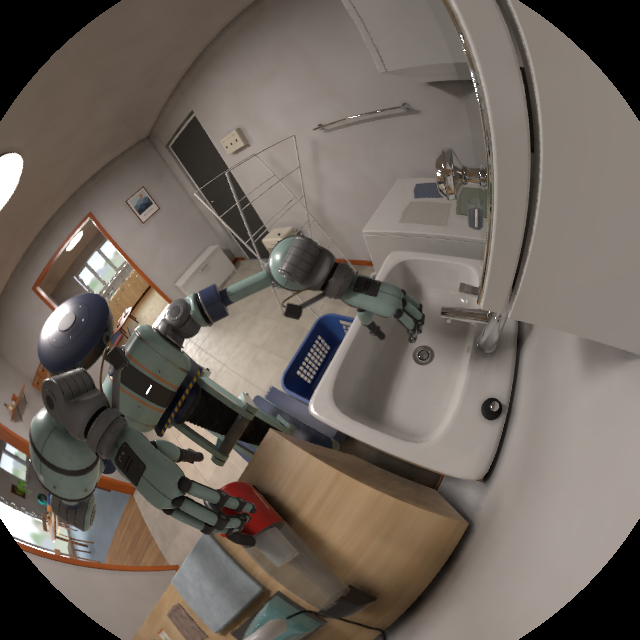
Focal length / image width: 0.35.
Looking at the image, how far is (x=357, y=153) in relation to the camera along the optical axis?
46.00 inches

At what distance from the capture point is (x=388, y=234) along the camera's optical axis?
814 mm

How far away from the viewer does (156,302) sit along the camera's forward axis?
406.6 centimetres

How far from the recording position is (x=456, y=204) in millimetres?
757

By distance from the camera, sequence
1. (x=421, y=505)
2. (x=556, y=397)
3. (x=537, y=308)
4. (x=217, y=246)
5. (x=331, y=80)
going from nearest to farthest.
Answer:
(x=537, y=308)
(x=556, y=397)
(x=421, y=505)
(x=331, y=80)
(x=217, y=246)

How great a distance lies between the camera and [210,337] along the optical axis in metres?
2.342

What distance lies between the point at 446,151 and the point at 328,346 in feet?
5.237

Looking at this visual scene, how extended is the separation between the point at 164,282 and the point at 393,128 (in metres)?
2.946

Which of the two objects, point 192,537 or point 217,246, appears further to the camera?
point 217,246

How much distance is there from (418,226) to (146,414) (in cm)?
110.7

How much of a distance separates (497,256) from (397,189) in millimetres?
1179

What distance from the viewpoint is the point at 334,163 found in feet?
4.297

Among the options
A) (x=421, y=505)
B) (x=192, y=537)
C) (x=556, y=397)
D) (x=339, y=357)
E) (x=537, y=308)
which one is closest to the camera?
(x=537, y=308)

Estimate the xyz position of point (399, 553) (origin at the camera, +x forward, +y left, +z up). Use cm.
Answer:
(22.9, -14.0, -41.2)

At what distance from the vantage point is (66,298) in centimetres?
335.7

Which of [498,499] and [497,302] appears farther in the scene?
[498,499]

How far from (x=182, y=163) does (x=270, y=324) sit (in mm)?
2296

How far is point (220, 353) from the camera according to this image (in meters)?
2.102

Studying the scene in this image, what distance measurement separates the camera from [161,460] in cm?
15.7

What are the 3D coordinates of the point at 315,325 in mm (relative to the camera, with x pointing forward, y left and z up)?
(1462, 29, -35)

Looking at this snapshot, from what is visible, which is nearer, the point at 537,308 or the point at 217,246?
the point at 537,308

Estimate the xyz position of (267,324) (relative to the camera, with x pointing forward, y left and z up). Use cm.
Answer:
(207.6, 48.9, -4.2)

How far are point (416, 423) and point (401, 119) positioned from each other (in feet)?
4.665
